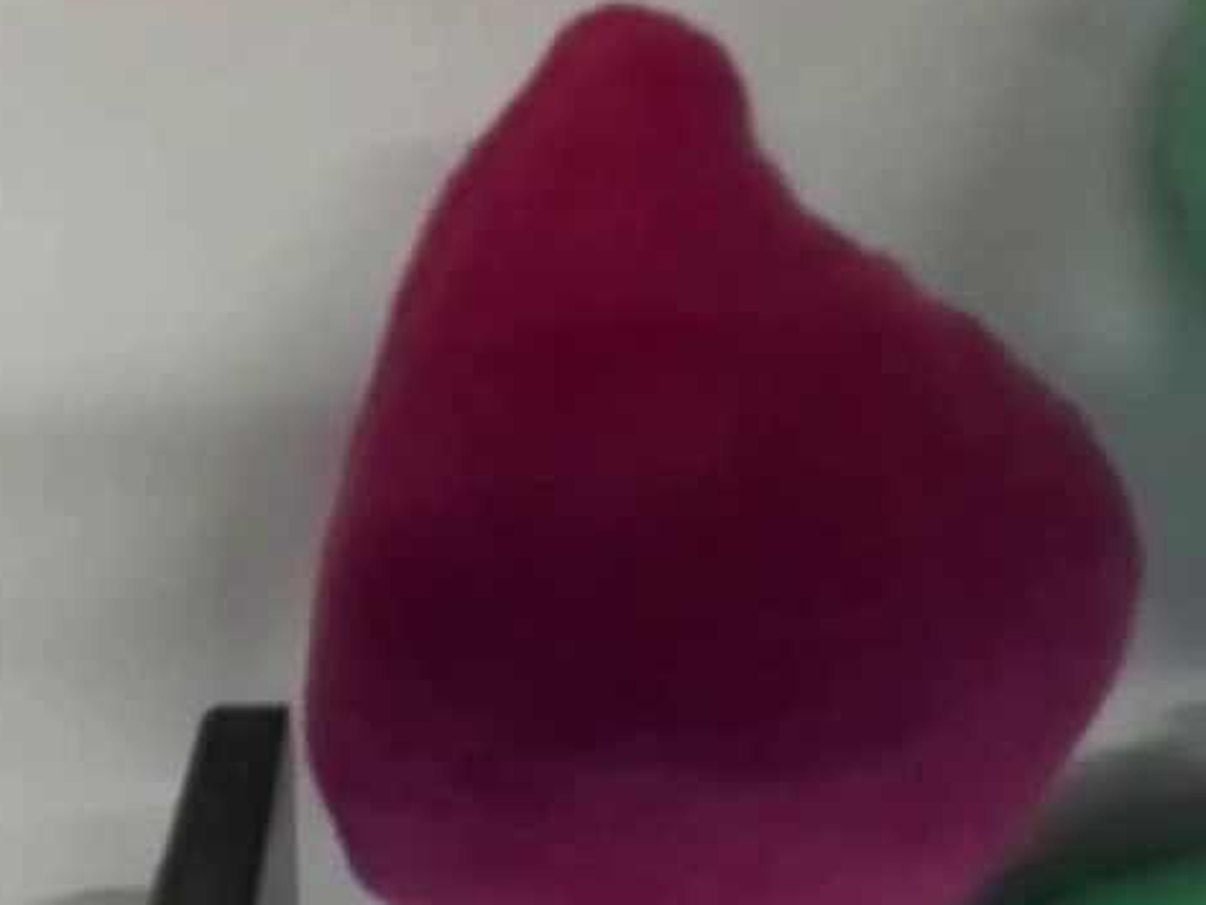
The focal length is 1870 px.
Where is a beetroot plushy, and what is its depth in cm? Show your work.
Position in the image: (739, 561)
Endpoints: (378, 356), (1039, 797)
Size in pixels = sqrt((1039 - 378)^2 + (797 - 356)^2) = 795 px
Real size: about 5.6 cm
Distance from the camera = focal length * real size / size in pixels = 1870 * 5.6 / 795 = 13.2 cm
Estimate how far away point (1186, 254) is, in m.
0.160
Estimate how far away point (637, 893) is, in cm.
13.3
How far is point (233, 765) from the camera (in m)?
0.142
